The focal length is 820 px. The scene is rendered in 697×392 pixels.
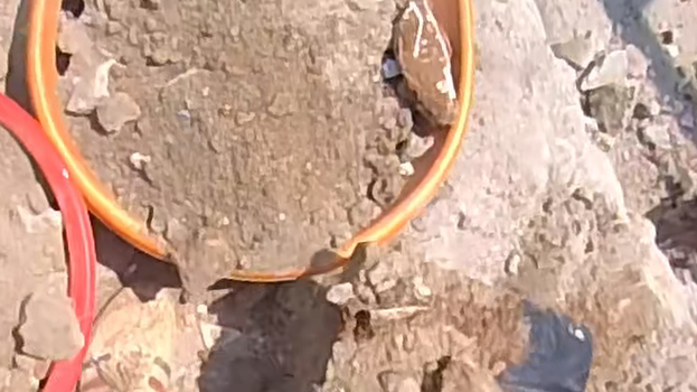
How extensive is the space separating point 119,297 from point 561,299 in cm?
58.9

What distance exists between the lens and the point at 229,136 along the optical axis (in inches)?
28.77

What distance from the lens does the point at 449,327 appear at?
72.1 cm

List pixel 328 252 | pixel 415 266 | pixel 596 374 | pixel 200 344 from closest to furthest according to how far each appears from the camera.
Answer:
pixel 415 266
pixel 328 252
pixel 200 344
pixel 596 374

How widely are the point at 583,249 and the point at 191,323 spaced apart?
0.52m

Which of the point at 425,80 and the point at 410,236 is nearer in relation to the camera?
the point at 425,80

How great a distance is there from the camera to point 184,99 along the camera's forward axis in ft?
2.45

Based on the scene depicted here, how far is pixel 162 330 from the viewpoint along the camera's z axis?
899 millimetres

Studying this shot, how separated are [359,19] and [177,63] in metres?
0.19

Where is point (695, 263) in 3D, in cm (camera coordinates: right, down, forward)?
(58.4, 11.1, 147.0)

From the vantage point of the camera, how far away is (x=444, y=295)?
28.50 inches

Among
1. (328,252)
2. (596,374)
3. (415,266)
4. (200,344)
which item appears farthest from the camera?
(596,374)

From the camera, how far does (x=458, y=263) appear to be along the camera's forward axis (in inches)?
41.02

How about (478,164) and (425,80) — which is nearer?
(425,80)

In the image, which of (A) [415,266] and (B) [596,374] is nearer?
(A) [415,266]

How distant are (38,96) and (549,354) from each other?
1.735ft

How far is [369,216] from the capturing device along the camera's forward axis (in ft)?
2.71

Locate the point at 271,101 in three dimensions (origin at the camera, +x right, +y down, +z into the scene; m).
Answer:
(-0.071, -0.086, 0.737)

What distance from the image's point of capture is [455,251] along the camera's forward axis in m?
1.03

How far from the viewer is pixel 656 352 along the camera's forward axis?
1.15 meters

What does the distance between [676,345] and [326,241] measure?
23.47 inches

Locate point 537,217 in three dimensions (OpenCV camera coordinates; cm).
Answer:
(24.2, 2.6, 109.4)
